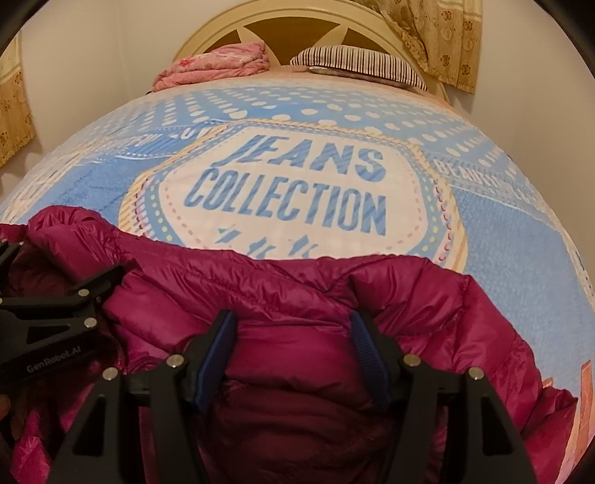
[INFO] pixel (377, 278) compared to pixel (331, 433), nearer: pixel (331, 433)
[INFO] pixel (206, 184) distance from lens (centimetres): 20.4
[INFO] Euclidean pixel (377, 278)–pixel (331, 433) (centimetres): 7.4
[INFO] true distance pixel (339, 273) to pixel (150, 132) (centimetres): 42.7
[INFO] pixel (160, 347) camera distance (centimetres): 9.0
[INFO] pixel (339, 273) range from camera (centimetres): 11.4
